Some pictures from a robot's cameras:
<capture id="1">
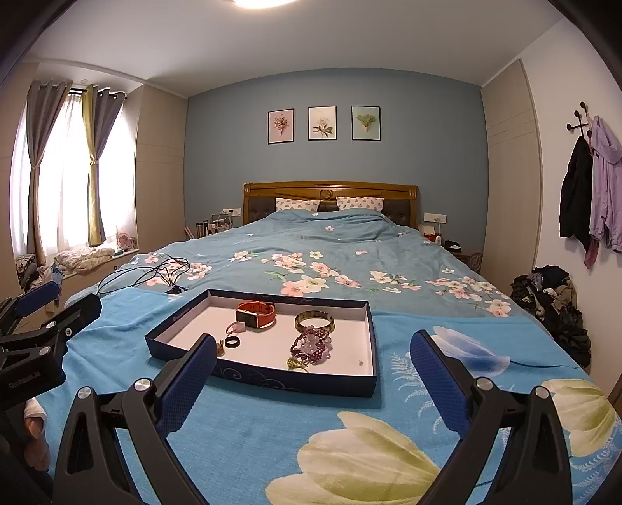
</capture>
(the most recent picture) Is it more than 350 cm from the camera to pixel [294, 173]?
no

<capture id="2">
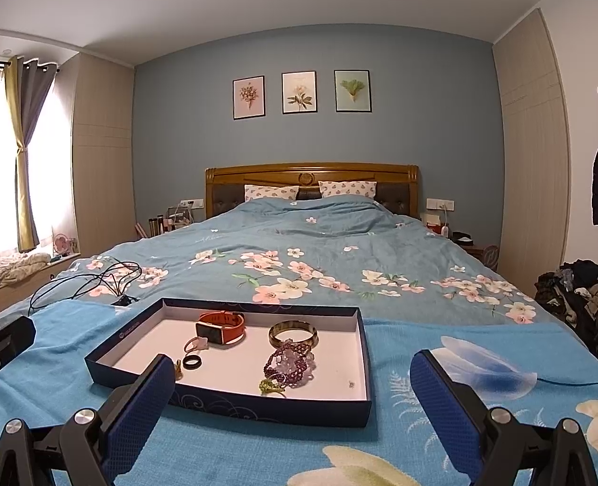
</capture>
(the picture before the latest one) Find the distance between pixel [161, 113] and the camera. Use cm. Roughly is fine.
193 cm, roughly.

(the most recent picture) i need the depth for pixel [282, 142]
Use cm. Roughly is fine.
Roughly 240 cm from the viewpoint.

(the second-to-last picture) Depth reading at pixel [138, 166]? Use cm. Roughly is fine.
About 187 cm from the camera.

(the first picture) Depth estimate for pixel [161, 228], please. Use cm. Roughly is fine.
The camera is 239 cm from pixel [161, 228].

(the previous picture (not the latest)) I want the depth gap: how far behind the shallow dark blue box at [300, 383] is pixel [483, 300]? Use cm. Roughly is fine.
It's 40 cm deeper.

